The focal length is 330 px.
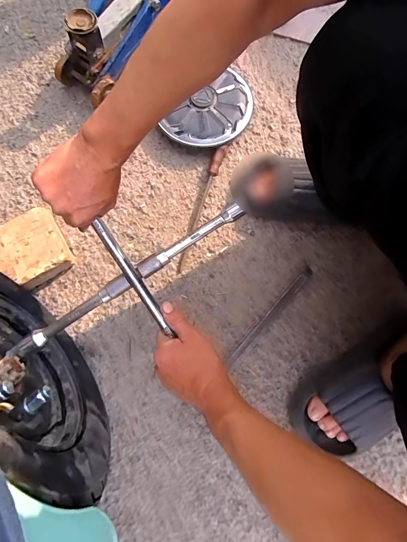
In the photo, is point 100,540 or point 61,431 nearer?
point 100,540

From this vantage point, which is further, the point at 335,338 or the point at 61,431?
the point at 335,338

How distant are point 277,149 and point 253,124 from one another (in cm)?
7.6

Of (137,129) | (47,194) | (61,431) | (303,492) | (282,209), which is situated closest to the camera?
(303,492)

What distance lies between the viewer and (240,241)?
630 millimetres

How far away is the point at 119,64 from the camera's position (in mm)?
587

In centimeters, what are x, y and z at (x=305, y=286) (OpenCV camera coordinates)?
(18.7, 1.7, 62.2)

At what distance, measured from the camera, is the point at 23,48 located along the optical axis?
63.9 centimetres

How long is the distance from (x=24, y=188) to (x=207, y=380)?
49.4 centimetres

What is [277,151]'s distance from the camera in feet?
2.137

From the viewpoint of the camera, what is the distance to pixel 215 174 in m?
0.632

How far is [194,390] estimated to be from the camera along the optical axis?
424 millimetres

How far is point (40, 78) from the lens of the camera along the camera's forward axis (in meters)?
0.640

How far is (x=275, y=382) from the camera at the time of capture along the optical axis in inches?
23.96

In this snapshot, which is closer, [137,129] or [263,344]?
[137,129]

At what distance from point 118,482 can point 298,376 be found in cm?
32.4

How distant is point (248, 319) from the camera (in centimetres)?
61.7

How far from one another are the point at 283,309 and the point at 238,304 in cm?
7.9

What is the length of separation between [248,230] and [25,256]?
0.394 metres

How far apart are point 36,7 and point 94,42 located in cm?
28.7

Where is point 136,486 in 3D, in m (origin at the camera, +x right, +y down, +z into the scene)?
(-0.101, 0.314, 0.592)

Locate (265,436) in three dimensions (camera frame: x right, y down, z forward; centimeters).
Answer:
(5.8, 14.3, 34.5)

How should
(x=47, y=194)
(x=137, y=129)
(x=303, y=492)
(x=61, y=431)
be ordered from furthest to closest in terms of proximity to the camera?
(x=61, y=431) → (x=47, y=194) → (x=137, y=129) → (x=303, y=492)
